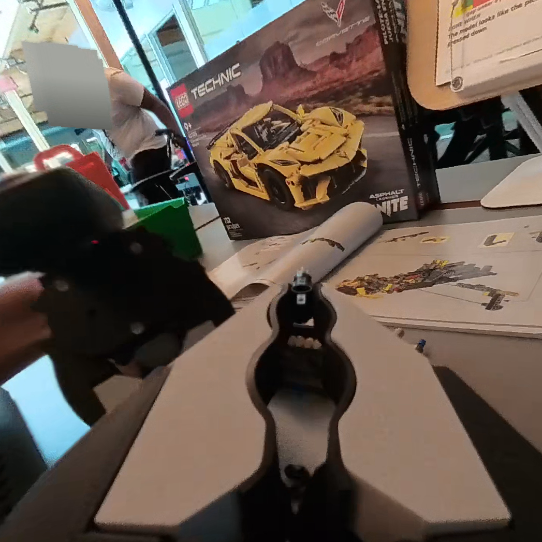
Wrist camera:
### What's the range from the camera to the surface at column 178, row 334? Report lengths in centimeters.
22.3 cm

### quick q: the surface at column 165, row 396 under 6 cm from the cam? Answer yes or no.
No

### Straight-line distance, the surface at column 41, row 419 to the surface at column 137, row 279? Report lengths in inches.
12.0 in

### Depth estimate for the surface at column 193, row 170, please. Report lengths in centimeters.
244.0 cm

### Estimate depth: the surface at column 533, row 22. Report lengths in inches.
14.9 in

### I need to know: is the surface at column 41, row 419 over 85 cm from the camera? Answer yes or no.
No

